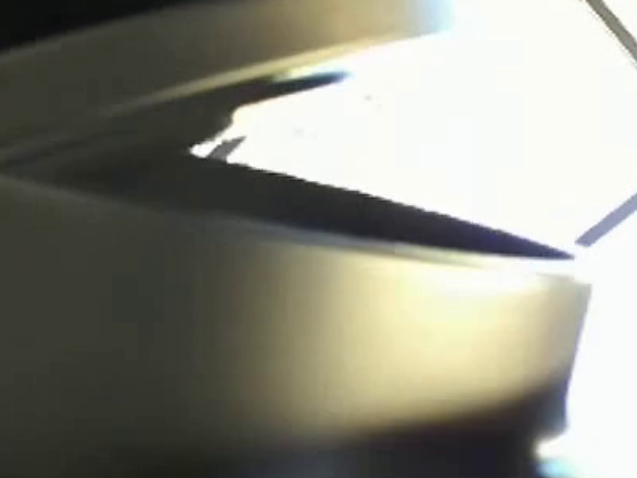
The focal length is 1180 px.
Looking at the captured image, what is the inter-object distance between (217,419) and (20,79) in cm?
4.2

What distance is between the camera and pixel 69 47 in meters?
0.126

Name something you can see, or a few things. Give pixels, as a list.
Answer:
- silver band [124,316]

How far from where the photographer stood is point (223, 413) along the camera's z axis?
0.123 metres

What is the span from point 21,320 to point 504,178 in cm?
324.7

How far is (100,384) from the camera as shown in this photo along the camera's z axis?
12.1 centimetres

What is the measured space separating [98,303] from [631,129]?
326.8 centimetres

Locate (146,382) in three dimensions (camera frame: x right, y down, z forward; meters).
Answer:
(-0.018, 0.015, 0.121)

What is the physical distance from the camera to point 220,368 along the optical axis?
12.1 centimetres

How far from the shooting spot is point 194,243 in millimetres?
117

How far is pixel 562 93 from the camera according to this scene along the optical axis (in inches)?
128.64

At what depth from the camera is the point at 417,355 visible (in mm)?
128

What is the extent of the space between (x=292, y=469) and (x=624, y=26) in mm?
3238

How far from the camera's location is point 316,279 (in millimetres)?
120

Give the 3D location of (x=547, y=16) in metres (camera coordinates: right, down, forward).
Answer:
(0.599, -0.588, 3.241)
